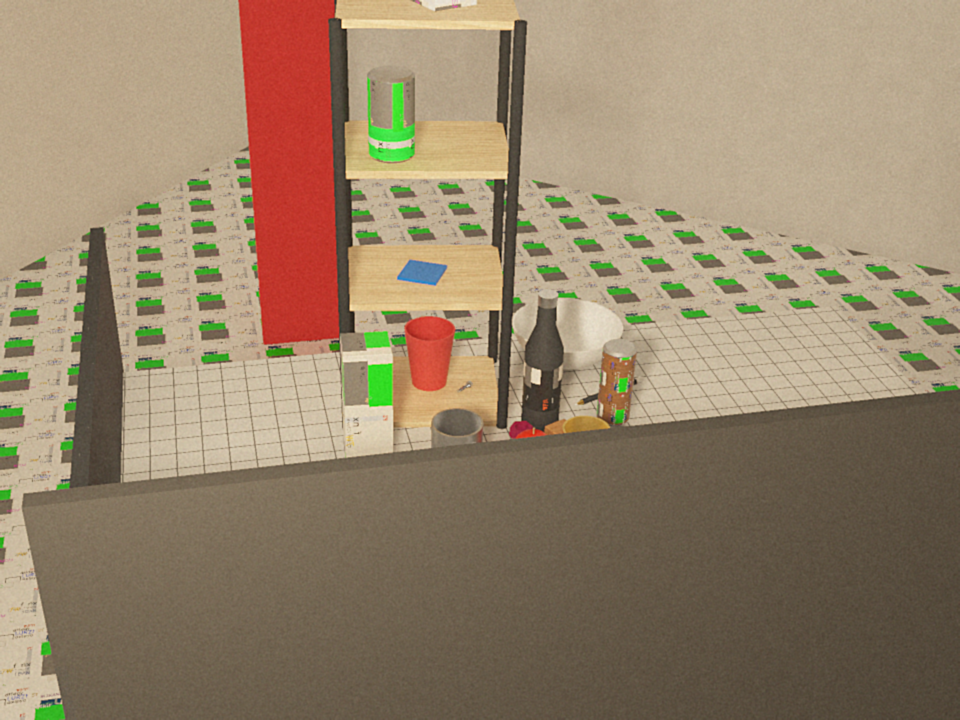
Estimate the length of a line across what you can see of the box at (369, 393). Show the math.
True span: about 7.3 cm
Edges: (342, 394), (392, 393)
Span in pixels = sqrt((392 - 342)^2 + (394 - 393)^2) = 50 px
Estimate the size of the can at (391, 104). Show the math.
True span: about 13.2 cm
Edges: (391, 65), (391, 162)
Span in pixels = 162 - 65 = 97 px
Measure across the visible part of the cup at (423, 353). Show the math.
True span: about 6.7 cm
Edges: (408, 353), (450, 353)
Span in pixels = 450 - 408 = 42 px
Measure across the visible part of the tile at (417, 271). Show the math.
True span: about 6.3 cm
Edges: (402, 269), (442, 275)
Span in pixels = sqrt((442 - 402)^2 + (275 - 269)^2) = 40 px
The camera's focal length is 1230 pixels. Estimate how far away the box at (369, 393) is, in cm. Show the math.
Depth = focal length * true span / span in pixels = 1230 * 7.3 / 50 = 179.6 cm
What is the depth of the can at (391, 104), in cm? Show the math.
Depth = focal length * true span / span in pixels = 1230 * 13.2 / 97 = 167.4 cm
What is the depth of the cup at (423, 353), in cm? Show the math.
Depth = focal length * true span / span in pixels = 1230 * 6.7 / 42 = 196.2 cm
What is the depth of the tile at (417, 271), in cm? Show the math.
Depth = focal length * true span / span in pixels = 1230 * 6.3 / 40 = 193.7 cm
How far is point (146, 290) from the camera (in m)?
4.25
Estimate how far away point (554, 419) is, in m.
1.92
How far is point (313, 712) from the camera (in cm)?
122.7
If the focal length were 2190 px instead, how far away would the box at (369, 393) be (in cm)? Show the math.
Depth = focal length * true span / span in pixels = 2190 * 7.3 / 50 = 319.7 cm
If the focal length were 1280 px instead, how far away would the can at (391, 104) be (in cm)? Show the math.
Depth = focal length * true span / span in pixels = 1280 * 13.2 / 97 = 174.2 cm
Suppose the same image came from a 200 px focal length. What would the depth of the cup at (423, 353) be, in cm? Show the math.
Depth = focal length * true span / span in pixels = 200 * 6.7 / 42 = 31.9 cm
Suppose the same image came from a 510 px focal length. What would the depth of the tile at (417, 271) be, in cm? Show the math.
Depth = focal length * true span / span in pixels = 510 * 6.3 / 40 = 80.3 cm
